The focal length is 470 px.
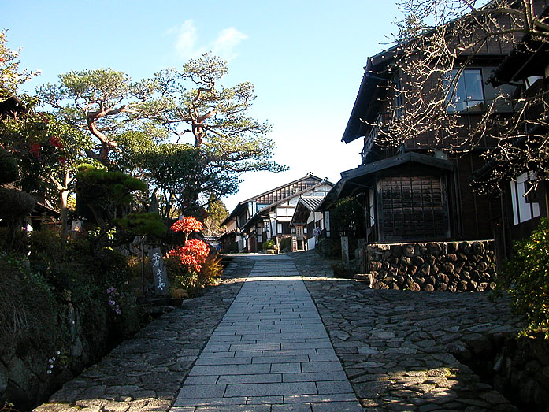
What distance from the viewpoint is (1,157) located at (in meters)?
7.39

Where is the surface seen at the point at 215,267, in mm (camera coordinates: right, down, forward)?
(-2080, 2163, 16703)

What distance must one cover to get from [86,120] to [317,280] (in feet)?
52.5

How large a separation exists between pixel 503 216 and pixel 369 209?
715cm

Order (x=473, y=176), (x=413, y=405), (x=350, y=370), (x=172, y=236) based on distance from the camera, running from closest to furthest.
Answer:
(x=413, y=405)
(x=350, y=370)
(x=473, y=176)
(x=172, y=236)

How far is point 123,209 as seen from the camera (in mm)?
16828

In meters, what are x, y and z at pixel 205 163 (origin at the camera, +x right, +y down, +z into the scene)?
(-3.63, -2.23, 24.84)

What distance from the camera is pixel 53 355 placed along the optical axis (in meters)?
5.62

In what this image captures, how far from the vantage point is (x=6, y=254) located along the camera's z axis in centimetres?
628

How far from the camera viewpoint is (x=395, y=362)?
6.46 meters

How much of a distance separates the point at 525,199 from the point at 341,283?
18.9 ft

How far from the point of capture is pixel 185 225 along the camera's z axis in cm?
1639

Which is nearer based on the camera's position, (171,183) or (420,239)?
(420,239)

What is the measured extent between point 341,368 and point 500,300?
230 inches

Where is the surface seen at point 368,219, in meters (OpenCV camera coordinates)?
(3.98, 0.57, 20.16)

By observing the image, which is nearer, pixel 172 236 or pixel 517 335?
pixel 517 335

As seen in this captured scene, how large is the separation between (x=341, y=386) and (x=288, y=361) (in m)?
1.24

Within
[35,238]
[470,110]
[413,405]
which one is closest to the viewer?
[413,405]

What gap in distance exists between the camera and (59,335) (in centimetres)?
588

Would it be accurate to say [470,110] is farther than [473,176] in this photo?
Yes

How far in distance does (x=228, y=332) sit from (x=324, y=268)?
11666 millimetres

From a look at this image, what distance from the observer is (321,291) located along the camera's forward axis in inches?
528

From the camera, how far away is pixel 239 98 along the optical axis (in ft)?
94.8
